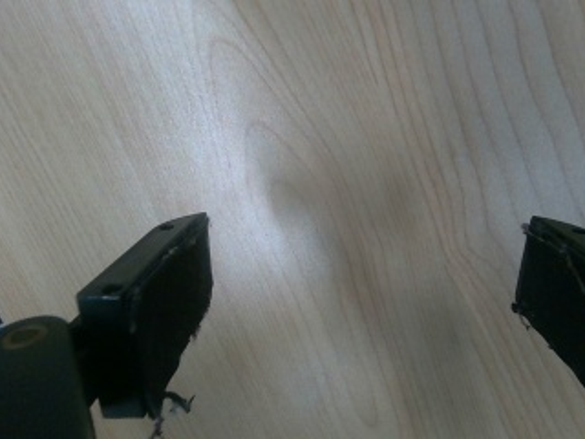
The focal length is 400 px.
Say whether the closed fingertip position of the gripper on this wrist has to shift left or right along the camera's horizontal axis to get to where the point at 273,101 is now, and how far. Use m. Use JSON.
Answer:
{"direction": "left", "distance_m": 0.024}

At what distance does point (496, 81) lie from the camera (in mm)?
125

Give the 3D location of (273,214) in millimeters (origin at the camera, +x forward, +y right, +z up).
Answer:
(144, -6, 2)

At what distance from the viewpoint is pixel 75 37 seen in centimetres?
14.0

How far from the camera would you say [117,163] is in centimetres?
14.7

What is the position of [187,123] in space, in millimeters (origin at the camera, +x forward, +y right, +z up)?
(141, -36, 33)

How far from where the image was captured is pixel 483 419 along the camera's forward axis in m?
0.151

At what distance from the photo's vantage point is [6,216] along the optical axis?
15.6cm

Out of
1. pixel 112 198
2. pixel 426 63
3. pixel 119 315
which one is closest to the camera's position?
pixel 119 315

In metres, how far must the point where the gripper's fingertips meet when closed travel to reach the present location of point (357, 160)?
0.037

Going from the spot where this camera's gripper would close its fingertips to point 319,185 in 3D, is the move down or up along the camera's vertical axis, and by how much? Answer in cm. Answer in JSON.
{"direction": "up", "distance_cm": 1.8}

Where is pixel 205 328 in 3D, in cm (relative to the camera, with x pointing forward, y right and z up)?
(15.6, -3.3, -4.2)

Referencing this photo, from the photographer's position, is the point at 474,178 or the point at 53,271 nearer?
the point at 474,178

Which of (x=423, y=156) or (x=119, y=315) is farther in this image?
(x=423, y=156)

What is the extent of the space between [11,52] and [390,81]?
129 mm

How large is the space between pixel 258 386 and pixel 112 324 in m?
0.107

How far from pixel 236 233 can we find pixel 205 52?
0.206 ft

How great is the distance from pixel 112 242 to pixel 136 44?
0.232 feet

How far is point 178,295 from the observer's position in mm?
82

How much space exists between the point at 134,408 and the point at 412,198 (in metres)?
0.104

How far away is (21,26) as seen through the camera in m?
0.141

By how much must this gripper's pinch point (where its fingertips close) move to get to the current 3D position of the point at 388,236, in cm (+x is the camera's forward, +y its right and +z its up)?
(2.9, 1.6, 0.0)

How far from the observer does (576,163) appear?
0.416ft

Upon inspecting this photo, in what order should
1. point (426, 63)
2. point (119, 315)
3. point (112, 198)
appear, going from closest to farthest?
point (119, 315), point (426, 63), point (112, 198)

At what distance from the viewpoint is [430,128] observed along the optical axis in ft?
0.430

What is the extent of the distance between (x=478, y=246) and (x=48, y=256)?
16.0cm
